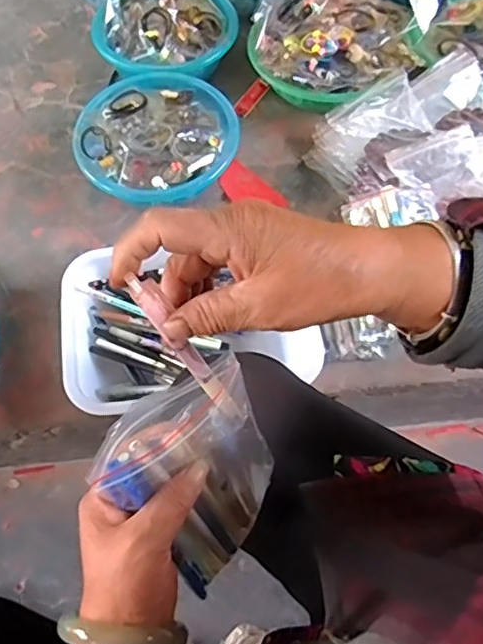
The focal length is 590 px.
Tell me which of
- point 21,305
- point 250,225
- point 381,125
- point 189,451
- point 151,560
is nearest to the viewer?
point 250,225

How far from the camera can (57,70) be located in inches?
37.61

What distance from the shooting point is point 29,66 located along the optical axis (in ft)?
3.15

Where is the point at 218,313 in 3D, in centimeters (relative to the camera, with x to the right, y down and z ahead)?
(-1.2, -0.4, 29.1)

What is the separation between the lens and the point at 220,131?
81.4cm

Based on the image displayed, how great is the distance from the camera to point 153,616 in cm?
33.1

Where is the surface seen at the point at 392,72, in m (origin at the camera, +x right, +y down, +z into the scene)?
(0.205, -0.344, 0.823)

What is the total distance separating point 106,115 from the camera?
80.7cm

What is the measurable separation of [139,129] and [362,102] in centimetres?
31.6

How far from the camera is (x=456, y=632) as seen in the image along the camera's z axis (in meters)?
0.26

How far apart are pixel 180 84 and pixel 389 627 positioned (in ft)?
2.45

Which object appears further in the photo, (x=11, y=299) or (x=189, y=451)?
(x=11, y=299)

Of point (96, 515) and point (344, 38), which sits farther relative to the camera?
point (344, 38)

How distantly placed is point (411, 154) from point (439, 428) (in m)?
0.40

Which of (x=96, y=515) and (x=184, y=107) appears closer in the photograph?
(x=96, y=515)

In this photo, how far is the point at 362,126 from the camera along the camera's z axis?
2.760ft

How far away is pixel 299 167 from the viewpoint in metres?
0.87

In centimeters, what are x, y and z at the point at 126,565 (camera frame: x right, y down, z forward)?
(-6.3, 13.1, 31.8)

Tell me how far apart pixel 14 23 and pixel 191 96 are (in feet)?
1.43

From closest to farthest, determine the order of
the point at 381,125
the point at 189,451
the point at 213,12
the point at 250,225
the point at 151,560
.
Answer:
1. the point at 250,225
2. the point at 151,560
3. the point at 189,451
4. the point at 381,125
5. the point at 213,12

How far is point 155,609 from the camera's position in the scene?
0.33 meters

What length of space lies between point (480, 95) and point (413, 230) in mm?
663

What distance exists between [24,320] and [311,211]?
42.3 cm
